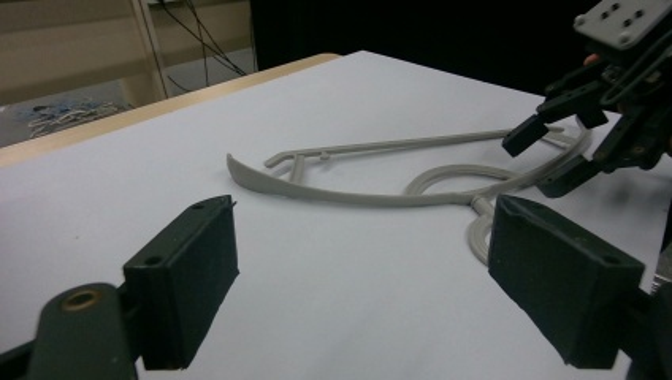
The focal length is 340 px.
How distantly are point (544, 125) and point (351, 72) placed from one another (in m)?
0.34

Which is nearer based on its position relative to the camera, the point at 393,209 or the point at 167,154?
the point at 393,209

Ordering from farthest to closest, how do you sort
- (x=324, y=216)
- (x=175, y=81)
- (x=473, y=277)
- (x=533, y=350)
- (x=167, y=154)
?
1. (x=175, y=81)
2. (x=167, y=154)
3. (x=324, y=216)
4. (x=473, y=277)
5. (x=533, y=350)

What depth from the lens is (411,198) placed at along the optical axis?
296mm

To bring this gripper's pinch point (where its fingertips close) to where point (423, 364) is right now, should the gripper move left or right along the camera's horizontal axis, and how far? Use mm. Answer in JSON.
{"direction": "right", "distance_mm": 39}

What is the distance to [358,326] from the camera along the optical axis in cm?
20.8

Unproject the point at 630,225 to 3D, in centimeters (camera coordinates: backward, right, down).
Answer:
(-28.5, 24.7, 3.1)

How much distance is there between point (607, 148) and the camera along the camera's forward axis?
10.00 inches

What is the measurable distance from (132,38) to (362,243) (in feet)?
5.16

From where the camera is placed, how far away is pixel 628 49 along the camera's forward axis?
0.24 m

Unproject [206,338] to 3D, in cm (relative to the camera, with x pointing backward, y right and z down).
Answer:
(-19.9, -7.5, 8.7)

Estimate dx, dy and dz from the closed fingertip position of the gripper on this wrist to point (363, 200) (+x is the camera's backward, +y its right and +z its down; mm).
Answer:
(-184, 15, 3)

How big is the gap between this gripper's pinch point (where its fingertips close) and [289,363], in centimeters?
12.3

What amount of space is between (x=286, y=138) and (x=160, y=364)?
336 millimetres

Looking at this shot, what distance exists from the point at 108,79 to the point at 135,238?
4.894ft

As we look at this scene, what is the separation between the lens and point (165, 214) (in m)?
0.28

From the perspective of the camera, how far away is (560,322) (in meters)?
0.07

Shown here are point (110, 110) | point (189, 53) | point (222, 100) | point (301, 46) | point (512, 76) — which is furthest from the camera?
point (110, 110)

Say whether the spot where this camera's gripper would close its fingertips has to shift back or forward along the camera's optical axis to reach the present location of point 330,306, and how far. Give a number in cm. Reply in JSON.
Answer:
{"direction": "forward", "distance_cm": 10.6}

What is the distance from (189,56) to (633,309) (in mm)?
1793

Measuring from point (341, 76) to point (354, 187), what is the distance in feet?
0.97

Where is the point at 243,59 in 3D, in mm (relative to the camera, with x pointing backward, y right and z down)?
(-1737, -463, -660)

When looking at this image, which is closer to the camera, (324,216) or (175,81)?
(324,216)

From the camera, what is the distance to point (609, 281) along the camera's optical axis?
6.4 cm

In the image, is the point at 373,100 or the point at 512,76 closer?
the point at 373,100

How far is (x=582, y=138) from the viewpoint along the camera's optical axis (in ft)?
1.24

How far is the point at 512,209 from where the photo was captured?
0.09 metres
